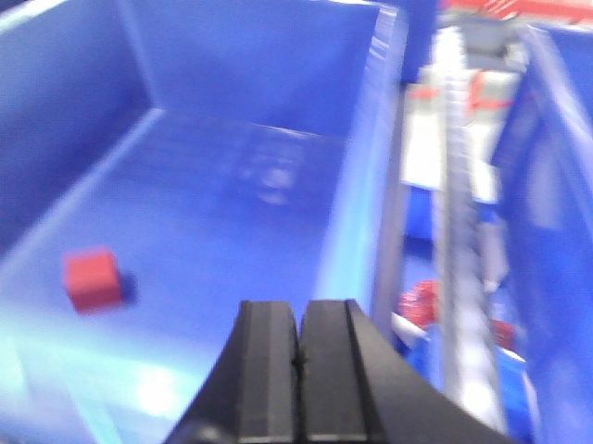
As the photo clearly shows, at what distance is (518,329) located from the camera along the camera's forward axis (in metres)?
0.41

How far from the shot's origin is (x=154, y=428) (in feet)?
0.62

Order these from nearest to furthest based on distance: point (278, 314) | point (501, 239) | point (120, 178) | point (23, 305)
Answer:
point (278, 314) → point (23, 305) → point (501, 239) → point (120, 178)

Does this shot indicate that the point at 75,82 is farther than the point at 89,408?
Yes

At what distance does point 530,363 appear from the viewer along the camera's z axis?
0.37 m

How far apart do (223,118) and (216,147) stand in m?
0.07

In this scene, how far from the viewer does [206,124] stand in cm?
62.1

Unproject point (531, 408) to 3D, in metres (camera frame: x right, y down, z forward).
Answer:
(0.179, 0.154, 0.353)

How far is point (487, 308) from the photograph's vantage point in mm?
424

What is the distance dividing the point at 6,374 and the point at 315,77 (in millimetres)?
465

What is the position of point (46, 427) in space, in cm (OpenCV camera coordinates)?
(-10.1, 9.0, 18.7)

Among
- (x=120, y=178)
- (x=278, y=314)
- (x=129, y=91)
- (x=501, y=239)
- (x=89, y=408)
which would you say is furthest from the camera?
(x=129, y=91)

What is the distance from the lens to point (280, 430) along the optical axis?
0.231 feet

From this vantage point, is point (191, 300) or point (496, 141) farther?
point (496, 141)

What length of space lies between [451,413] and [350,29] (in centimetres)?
51.8

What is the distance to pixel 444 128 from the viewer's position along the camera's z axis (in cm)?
67.7

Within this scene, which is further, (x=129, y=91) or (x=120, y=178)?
(x=129, y=91)

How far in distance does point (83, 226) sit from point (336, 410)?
43.4 centimetres

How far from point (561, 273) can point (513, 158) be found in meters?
0.18

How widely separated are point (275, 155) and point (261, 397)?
1.640 ft

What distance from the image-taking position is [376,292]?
412 mm

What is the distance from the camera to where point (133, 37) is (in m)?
0.59

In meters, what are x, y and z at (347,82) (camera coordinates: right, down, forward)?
(0.063, -0.153, 0.565)
